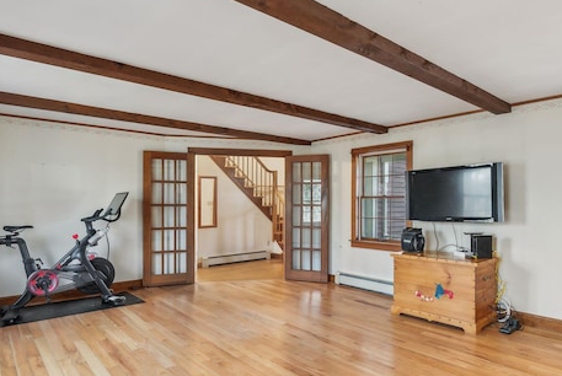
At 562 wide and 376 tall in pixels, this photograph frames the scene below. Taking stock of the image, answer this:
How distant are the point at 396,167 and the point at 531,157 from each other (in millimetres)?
1854

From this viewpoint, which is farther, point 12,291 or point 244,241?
point 244,241

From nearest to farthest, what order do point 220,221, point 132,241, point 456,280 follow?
point 456,280 < point 132,241 < point 220,221

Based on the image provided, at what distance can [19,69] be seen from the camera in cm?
335

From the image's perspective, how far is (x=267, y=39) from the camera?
2.60 m

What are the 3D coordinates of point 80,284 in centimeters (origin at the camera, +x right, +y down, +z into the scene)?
(-255, 125, 490)

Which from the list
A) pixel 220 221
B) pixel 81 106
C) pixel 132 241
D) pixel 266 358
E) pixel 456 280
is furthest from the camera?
pixel 220 221

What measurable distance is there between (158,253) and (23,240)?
1.76 meters

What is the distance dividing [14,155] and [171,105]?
7.71ft

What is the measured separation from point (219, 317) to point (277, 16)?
3.34m

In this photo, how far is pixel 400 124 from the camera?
5.14m

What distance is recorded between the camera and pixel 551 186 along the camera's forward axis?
3611 millimetres

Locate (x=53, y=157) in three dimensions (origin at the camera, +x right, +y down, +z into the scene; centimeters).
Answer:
(-307, -39, 533)

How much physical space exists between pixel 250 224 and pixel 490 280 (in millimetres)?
5851

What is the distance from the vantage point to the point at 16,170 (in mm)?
5077

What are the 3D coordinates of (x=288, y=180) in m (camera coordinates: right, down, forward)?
(0.15, -0.13, 6.40)

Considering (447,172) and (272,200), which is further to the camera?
(272,200)

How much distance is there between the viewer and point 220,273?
23.4 feet

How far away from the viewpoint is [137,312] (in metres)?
4.51

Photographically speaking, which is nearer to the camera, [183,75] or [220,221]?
[183,75]

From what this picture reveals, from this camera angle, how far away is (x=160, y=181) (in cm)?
610

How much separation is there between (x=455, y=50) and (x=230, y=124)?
10.8 ft

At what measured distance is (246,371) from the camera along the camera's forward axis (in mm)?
2836
